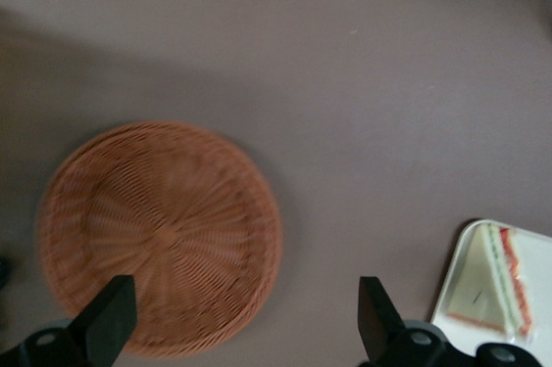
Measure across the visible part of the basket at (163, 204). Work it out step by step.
Physical size ≈ 29.0 cm
Opposite edges: (58, 169), (264, 300)
Apparent size = √((264 − 58)² + (300 − 169)²) = 244 px
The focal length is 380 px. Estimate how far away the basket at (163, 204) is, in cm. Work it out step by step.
Depth = focal length × physical size / apparent size = 380 × 29.0 / 244 = 45.2 cm
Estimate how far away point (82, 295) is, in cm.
47.8
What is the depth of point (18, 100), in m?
0.489
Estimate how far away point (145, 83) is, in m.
0.493
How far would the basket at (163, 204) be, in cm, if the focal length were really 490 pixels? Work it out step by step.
Depth = focal length × physical size / apparent size = 490 × 29.0 / 244 = 58.2 cm
